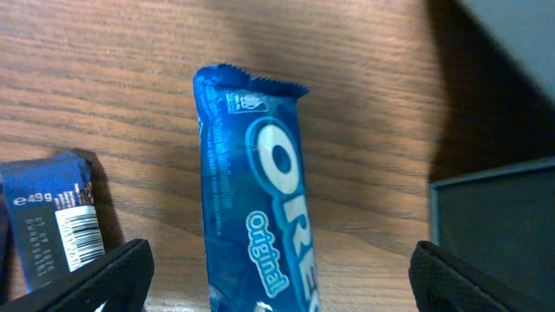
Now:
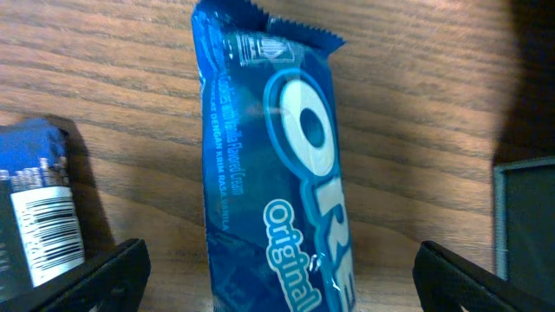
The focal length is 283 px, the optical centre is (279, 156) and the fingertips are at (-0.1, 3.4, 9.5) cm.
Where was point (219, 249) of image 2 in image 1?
[214, 247]
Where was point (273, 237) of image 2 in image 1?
[253, 238]
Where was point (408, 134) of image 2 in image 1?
[362, 160]
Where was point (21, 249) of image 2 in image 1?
[62, 253]
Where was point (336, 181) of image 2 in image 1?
[300, 197]
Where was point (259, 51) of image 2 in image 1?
[242, 105]
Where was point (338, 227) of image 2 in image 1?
[302, 231]
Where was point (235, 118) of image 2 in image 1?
[225, 153]
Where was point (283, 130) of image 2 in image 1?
[259, 161]
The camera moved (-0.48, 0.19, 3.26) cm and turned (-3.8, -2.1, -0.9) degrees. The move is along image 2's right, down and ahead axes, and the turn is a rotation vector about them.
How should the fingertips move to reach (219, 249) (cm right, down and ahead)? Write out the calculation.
Match in image 1: (214, 247)
Lens distortion: small
Corrected for the turn = (214, 247) rotated by (3.8, 2.1, 0.9) degrees = (225, 225)
Shift in y = 225 - 249 = -24 px
Pixels from centre = 225 - 156 = 69 px
Depth = (focal length × move down - pixels from centre × move ahead) / shift = (283 × 0.19 - 69 × 3.26) / (-24) = (53.77 - 224.94) / (-24) = -171.17 / (-24) = 7.1 cm
Right of the camera = (x - centre x) × depth / focal length = (219 - 279) × 7.1 / 283 = -1.5 cm
Down from the camera = (y - centre y) × depth / focal length = (249 - 156) × 7.1 / 283 = 2.3 cm
Offset = (right, down, depth) - fingertips = (-1.5, 2.3, 7.1) - (-0.1, 3.4, 9.5) = (-1.4, -1.1, -2.4) cm
Would closing now pinch that exact spot? no
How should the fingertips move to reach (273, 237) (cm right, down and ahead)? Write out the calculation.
Match in image 1: (253, 238)
Lens distortion: small
Corrected for the turn = (253, 238) rotated by (3.8, 2.1, 0.9) degrees = (263, 217)
Shift in y = 217 - 237 = -20 px
Pixels from centre = 217 - 156 = 61 px
Depth = (focal length × move down - pixels from centre × move ahead) / shift = (283 × 0.19 - 61 × 3.26) / (-20) = (53.77 - 198.86) / (-20) = -145.09 / (-20) = 7.3 cm
Right of the camera = (x - centre x) × depth / focal length = (273 - 279) × 7.3 / 283 = -0.2 cm
Down from the camera = (y - centre y) × depth / focal length = (237 - 156) × 7.3 / 283 = 2.1 cm
Offset = (right, down, depth) - fingertips = (-0.2, 2.1, 7.3) - (-0.1, 3.4, 9.5) = (-0.1, -1.3, -2.2) cm
Would closing now pinch that exact spot? no
